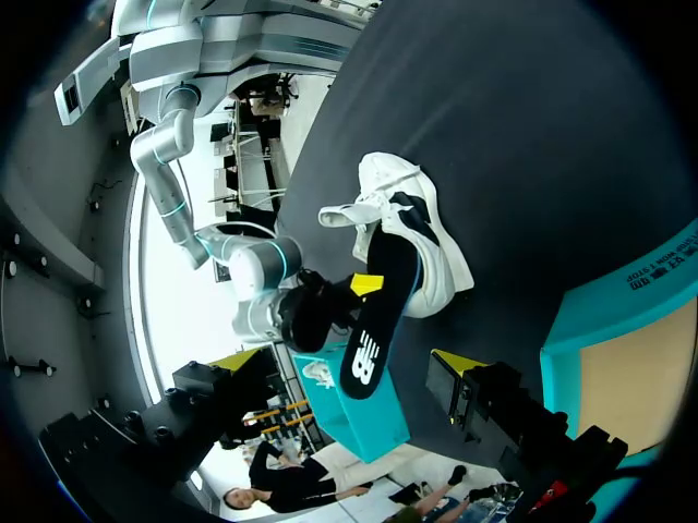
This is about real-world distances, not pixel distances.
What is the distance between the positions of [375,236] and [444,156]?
16.2 centimetres

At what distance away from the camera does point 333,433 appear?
2.004ft

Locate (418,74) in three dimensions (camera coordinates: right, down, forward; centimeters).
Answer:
(12.0, -32.6, 27.4)

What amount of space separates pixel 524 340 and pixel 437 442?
0.340 metres

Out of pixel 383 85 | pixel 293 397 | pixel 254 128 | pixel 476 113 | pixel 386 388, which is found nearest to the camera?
pixel 476 113

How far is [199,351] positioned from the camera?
2556mm

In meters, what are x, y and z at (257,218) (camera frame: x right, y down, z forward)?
(-0.949, -0.517, 2.291)

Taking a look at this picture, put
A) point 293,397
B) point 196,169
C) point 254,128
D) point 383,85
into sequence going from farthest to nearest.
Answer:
point 254,128 > point 196,169 > point 293,397 > point 383,85

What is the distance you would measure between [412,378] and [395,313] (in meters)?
0.290

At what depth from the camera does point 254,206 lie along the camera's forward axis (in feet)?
11.049

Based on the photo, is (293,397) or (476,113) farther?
(293,397)

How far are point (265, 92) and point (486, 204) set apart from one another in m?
3.576

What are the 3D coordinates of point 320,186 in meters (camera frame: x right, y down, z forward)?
(-0.080, -0.237, 0.651)

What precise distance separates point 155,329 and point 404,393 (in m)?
3.449

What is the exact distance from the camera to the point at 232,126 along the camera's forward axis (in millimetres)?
3483

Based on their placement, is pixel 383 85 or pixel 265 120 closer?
pixel 383 85

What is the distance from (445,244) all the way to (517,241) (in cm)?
10.4

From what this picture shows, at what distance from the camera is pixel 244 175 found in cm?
365.0

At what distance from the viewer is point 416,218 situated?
29.6 centimetres

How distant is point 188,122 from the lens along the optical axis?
1.372 ft

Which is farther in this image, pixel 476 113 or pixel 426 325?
pixel 426 325

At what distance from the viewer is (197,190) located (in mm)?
3197

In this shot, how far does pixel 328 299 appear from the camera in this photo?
1.103 ft
